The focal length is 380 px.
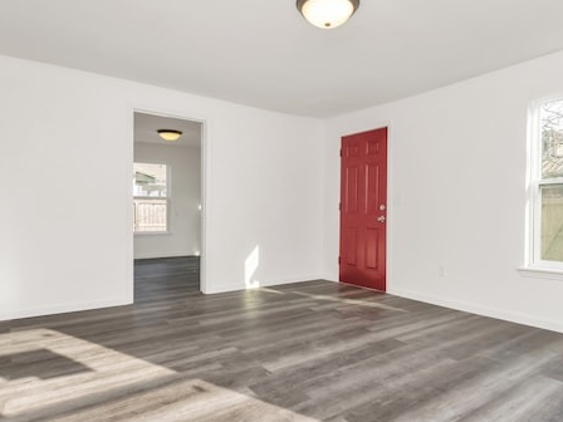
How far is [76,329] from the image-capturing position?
11.7 ft

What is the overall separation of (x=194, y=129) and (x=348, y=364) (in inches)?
226

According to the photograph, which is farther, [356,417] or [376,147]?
[376,147]

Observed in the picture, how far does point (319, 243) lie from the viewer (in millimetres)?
6244

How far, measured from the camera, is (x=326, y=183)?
245 inches

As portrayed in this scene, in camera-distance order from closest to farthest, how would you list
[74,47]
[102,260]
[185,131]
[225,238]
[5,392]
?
[5,392] → [74,47] → [102,260] → [225,238] → [185,131]

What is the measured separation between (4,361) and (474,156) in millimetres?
4608

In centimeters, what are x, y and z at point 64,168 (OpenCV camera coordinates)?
(-226, -44, 421)

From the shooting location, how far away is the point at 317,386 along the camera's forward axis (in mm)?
2353

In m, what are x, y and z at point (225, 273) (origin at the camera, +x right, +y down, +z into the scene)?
(-0.75, 0.86, 5.29)

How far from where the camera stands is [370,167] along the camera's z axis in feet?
17.7

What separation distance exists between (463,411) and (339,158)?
172 inches

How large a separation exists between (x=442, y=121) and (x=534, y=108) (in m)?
0.99

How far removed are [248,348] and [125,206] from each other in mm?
2413

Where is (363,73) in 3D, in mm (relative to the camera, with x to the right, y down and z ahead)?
(893, -1469, 4110)

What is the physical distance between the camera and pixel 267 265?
223 inches

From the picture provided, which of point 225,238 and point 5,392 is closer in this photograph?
point 5,392

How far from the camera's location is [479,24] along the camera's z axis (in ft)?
9.81

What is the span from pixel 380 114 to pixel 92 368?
4416mm

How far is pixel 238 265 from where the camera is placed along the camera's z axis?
5.41m

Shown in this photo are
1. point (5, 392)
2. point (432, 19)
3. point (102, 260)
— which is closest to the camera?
point (5, 392)

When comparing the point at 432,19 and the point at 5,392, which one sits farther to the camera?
the point at 432,19

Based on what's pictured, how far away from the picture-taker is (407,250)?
4821 millimetres
